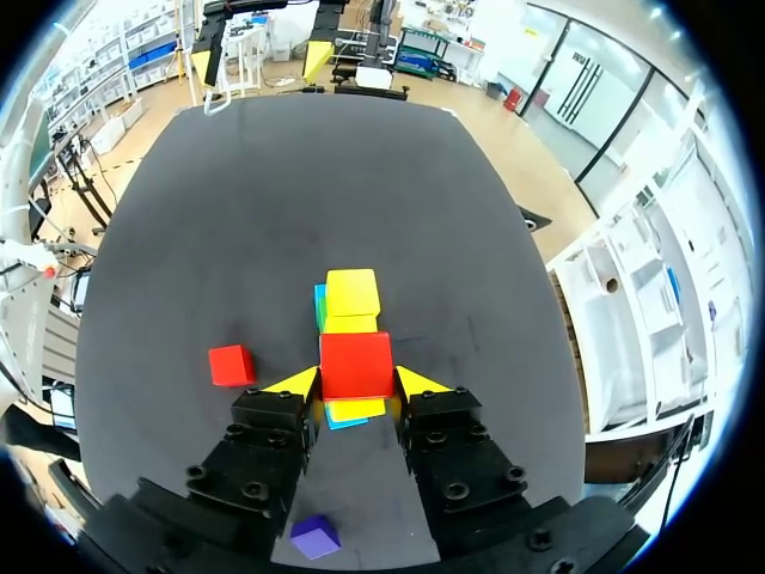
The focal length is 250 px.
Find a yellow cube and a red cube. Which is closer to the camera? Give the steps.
Yellow cube: pixel (352, 287), depth ~ 15.5 cm
Red cube: pixel (356, 359), depth ~ 11.0 cm
Comparison: 11.0 < 15.5
Closer: red cube
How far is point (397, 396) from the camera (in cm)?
9.6
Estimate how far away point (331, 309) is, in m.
0.148
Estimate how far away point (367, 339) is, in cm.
11.6
